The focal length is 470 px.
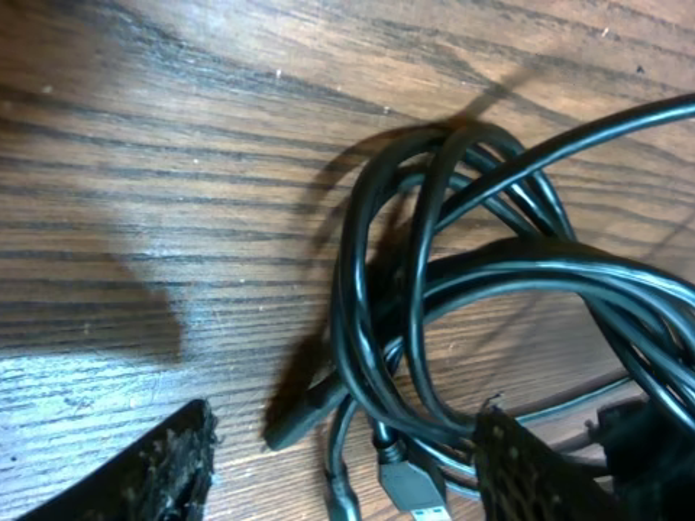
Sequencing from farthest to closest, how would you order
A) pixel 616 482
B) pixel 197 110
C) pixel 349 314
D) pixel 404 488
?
pixel 616 482 > pixel 404 488 > pixel 349 314 > pixel 197 110

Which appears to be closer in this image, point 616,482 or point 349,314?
point 349,314

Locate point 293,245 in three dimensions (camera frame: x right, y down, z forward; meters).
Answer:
(-0.012, -0.003, 0.102)

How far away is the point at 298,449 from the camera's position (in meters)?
0.143

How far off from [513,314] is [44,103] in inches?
5.65

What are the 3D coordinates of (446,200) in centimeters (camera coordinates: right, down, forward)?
(2.2, -1.4, 10.6)

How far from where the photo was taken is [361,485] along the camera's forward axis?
0.567 feet

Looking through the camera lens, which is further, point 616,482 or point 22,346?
point 616,482

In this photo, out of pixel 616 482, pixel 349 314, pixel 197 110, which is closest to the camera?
pixel 197 110

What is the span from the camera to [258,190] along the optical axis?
0.300 feet

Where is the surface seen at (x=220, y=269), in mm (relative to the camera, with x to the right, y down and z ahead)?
(-26, 2, 97)

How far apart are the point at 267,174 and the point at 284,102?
0.014m

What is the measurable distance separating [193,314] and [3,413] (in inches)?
1.55

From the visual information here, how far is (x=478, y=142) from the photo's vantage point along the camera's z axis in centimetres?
10.5

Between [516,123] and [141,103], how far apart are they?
0.278 ft

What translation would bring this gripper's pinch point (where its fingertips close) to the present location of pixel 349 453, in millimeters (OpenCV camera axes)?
(1, 31, 62)

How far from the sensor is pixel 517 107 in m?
0.112

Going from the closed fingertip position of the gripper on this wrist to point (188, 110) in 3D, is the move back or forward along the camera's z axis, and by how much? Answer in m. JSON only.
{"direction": "back", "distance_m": 0.017}

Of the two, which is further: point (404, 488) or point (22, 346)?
point (404, 488)

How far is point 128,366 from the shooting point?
0.322ft

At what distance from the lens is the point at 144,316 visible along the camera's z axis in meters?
0.094

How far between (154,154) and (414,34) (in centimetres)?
5.3

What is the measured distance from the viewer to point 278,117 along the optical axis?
0.086 meters

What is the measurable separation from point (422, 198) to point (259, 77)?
39mm

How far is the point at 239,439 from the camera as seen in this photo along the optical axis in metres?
0.127

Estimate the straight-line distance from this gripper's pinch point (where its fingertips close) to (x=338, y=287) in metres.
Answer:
0.029

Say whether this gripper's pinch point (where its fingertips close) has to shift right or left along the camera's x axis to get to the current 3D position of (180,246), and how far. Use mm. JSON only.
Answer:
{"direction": "left", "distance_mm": 32}
